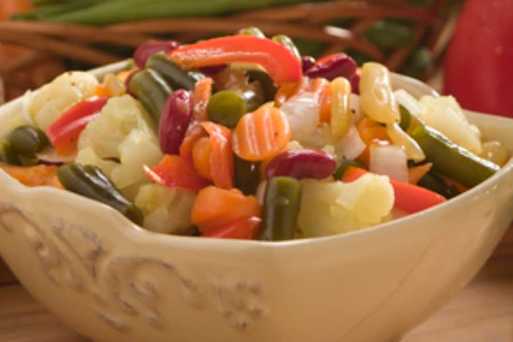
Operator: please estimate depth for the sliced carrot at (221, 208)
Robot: 305mm
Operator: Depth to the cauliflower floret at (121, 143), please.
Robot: 332mm
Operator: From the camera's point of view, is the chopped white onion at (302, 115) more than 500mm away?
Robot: No
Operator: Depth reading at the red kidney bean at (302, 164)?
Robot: 307mm
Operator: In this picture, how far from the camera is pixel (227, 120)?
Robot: 325mm
